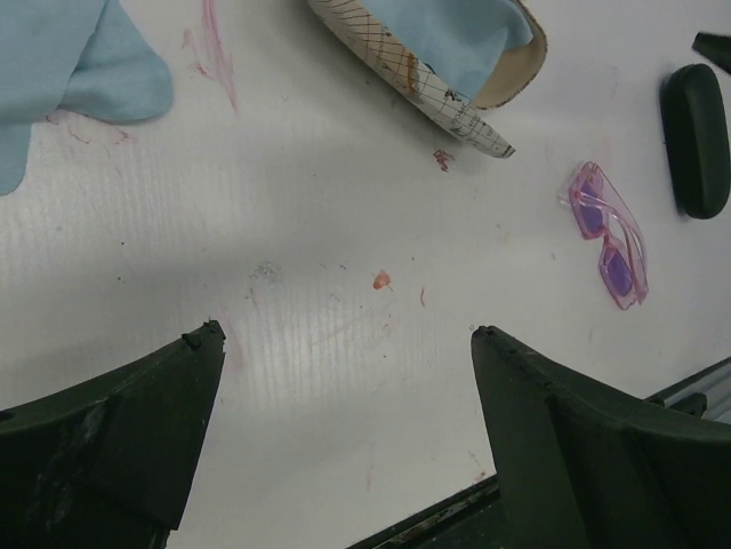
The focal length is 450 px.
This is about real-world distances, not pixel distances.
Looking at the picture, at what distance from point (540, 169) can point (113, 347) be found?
31.6cm

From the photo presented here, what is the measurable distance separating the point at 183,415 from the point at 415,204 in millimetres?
203

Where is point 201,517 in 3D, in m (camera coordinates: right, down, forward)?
(-0.082, 0.116, 0.217)

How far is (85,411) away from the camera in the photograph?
0.078 metres

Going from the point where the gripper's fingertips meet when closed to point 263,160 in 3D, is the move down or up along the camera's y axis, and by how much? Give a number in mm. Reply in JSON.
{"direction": "up", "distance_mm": 79}

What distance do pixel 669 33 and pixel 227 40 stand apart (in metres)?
0.476

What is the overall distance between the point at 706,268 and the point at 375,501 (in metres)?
0.509

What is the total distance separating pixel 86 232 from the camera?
0.610ft

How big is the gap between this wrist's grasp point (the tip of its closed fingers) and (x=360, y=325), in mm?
115

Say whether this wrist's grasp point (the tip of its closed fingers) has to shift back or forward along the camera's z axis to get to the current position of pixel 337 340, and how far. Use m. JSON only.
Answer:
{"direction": "forward", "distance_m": 0.107}

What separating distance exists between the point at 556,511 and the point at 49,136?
21.5 cm

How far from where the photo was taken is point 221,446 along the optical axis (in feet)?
0.726

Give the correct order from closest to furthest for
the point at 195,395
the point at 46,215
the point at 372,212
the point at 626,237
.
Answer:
the point at 195,395
the point at 46,215
the point at 372,212
the point at 626,237

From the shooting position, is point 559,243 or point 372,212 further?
point 559,243

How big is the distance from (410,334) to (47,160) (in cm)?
20.7

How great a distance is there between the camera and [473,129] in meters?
0.241

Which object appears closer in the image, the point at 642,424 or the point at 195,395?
the point at 642,424

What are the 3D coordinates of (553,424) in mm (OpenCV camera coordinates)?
(37, 29, 88)

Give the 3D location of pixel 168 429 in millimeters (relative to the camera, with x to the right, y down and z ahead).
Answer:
(-49, 36, 108)

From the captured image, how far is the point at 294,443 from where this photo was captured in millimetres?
243

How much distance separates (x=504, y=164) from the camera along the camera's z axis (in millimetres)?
328

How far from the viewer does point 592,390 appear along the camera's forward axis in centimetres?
9.0

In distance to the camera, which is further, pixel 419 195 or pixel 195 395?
pixel 419 195

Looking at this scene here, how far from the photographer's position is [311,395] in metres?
0.248

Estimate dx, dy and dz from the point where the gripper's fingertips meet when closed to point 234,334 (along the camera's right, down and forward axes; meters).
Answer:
(-0.060, 0.008, 0.074)

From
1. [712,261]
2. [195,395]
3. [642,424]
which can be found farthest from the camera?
[712,261]

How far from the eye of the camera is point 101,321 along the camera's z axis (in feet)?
0.625
